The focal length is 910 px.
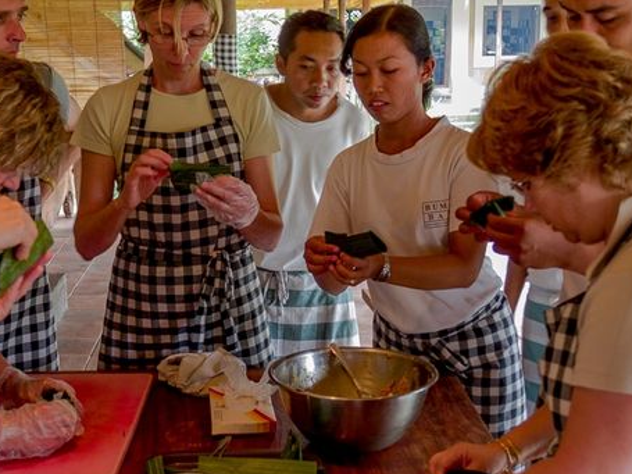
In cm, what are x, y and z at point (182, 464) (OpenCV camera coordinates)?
(-24, 42, 164)

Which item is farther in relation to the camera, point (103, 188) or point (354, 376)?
point (103, 188)

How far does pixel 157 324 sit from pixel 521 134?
1.37 meters

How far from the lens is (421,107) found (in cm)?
240

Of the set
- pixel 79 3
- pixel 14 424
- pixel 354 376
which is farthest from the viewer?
pixel 79 3

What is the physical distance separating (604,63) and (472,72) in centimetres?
1487

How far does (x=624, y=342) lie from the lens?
1.14 metres

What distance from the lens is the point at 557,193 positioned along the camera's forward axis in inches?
51.2

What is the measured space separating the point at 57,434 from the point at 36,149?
53 centimetres

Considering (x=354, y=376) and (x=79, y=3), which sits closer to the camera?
(x=354, y=376)

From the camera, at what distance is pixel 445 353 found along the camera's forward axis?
7.49ft

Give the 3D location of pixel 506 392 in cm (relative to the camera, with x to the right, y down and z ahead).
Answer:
(47, 38, 228)

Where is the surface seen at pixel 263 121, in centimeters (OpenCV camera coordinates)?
(-15, -32, 249)

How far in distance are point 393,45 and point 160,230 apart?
779 mm

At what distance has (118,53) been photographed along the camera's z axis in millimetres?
8198

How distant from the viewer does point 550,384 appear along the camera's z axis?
1.39 meters

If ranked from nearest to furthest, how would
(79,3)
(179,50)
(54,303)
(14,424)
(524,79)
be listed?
(524,79), (14,424), (179,50), (54,303), (79,3)

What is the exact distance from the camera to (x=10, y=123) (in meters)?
1.61

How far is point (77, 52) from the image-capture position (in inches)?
322

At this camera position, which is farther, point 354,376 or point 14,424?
point 354,376

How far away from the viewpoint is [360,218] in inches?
95.4

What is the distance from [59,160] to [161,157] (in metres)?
0.41

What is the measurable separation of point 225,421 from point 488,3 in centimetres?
1478
